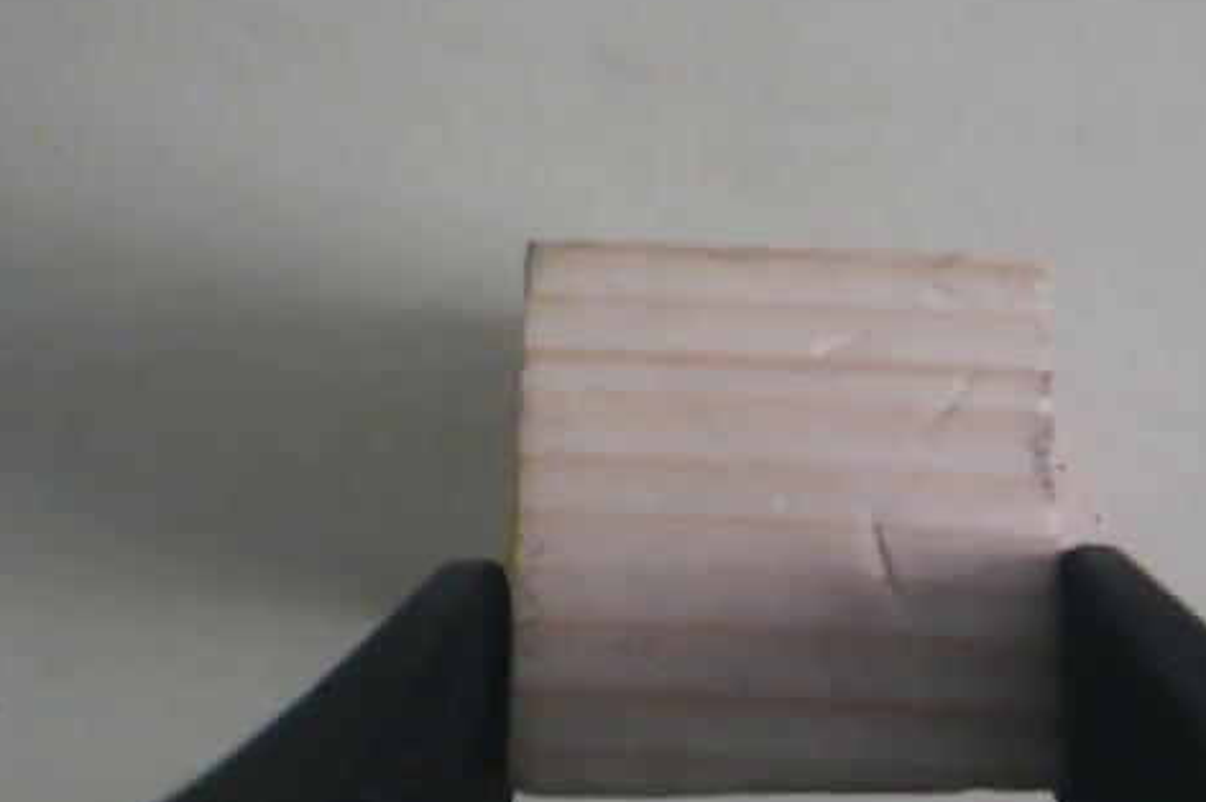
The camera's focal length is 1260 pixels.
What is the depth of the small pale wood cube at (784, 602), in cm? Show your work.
True span ≈ 4.5 cm
Opposite edges: (784, 254), (784, 790)
Span in pixels = 790 - 254 = 536 px
Distance from the camera = focal length · true span / span in pixels = 1260 · 4.5 / 536 = 10.6 cm
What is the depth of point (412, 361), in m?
0.307
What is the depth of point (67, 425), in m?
0.302
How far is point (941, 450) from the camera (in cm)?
10.9
